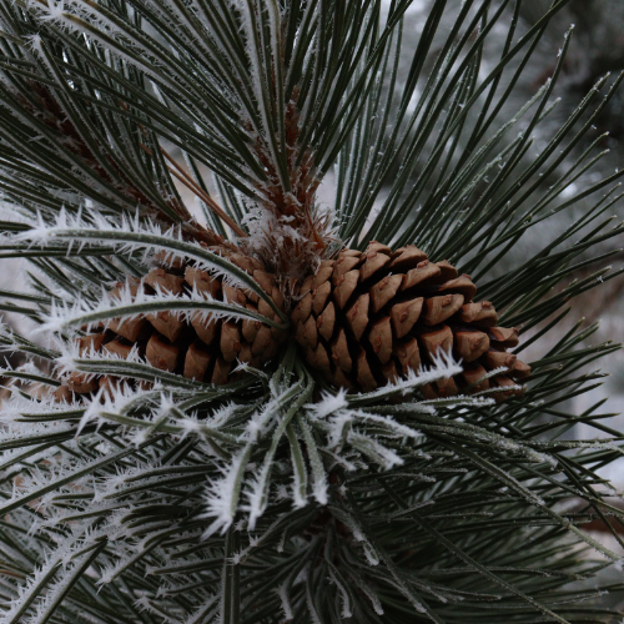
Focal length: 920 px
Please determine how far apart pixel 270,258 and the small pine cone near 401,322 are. 49 mm.
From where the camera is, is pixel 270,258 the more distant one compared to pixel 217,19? Yes.
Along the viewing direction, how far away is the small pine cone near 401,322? 251 mm.
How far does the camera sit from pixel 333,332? 258 mm.
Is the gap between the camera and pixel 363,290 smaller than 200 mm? No.
